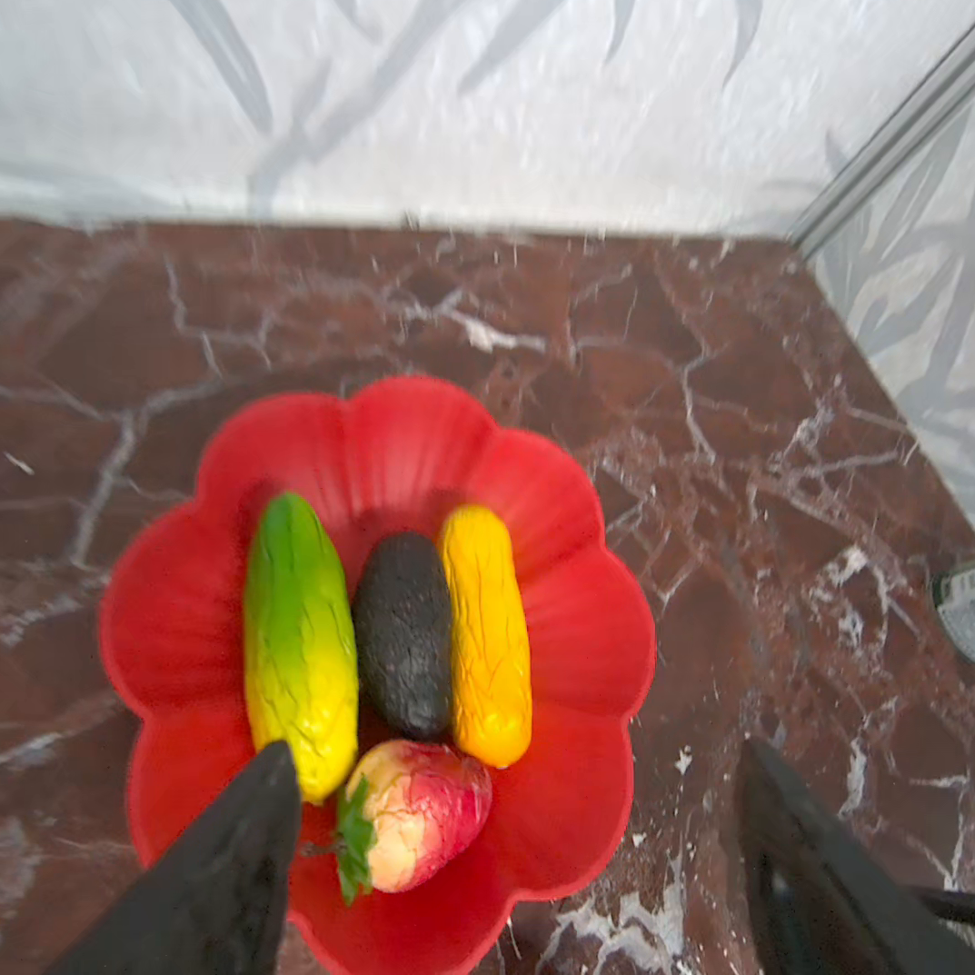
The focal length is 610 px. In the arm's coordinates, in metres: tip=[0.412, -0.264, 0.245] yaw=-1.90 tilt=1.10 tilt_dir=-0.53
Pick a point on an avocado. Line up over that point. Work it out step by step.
Avocado: pixel (401, 613)
Going straight down, the gripper lands at: (328, 841)
Gap right in the picture: about 0.019 m
Gap up in the picture: about 0.085 m
Picture right, in the arm's axes = (cos(yaw), sin(yaw)) = (cos(-1.90), sin(-1.90)) = (-0.323, -0.946)
Picture up, in the arm's axes = (-sin(yaw), cos(yaw)) = (0.946, -0.323)
Move = gap right * picture right + gap up * picture up = 0.019 * (-0.323, -0.946) + 0.085 * (0.946, -0.323) = (0.074, -0.045) m
Target = tip + move = (0.412, -0.264) + (0.074, -0.045) = (0.486, -0.309) m
Length of the move = sqrt(0.074^2 + (-0.045)^2) = 0.087 m
Already lined up (within 0.02 m)? 0.087 >= 0.02, so no
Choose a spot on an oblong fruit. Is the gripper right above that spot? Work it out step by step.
Oblong fruit: pixel (303, 685)
Going straight down, the gripper lands at: (328, 841)
Gap right in the picture: about -0.020 m
Gap up in the picture: about 0.051 m
Picture right, in the arm's axes = (cos(yaw), sin(yaw)) = (cos(-1.90), sin(-1.90)) = (-0.323, -0.946)
Picture up, in the arm's axes = (-sin(yaw), cos(yaw)) = (0.946, -0.323)
Move = gap right * picture right + gap up * picture up = -0.020 * (-0.323, -0.946) + 0.051 * (0.946, -0.323) = (0.055, 0.002) m
Target = tip + move = (0.412, -0.264) + (0.055, 0.002) = (0.467, -0.262) m
Length of the move = sqrt(0.055^2 + 0.002^2) = 0.055 m
Lined up (within 0.02 m)? 0.055 >= 0.02, so no
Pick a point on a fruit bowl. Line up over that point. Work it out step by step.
Fruit bowl: pixel (394, 454)
Going straight down, the gripper lands at: (328, 841)
Gap right in the picture: about 0.011 m
Gap up in the picture: about 0.178 m
Picture right, in the arm's axes = (cos(yaw), sin(yaw)) = (cos(-1.90), sin(-1.90)) = (-0.323, -0.946)
Picture up, in the arm's axes = (-sin(yaw), cos(yaw)) = (0.946, -0.323)
Move = gap right * picture right + gap up * picture up = 0.011 * (-0.323, -0.946) + 0.178 * (0.946, -0.323) = (0.165, -0.068) m
Target = tip + move = (0.412, -0.264) + (0.165, -0.068) = (0.577, -0.332) m
Length of the move = sqrt(0.165^2 + (-0.068)^2) = 0.178 m
Already lined up (within 0.02 m)? 0.178 >= 0.02, so no
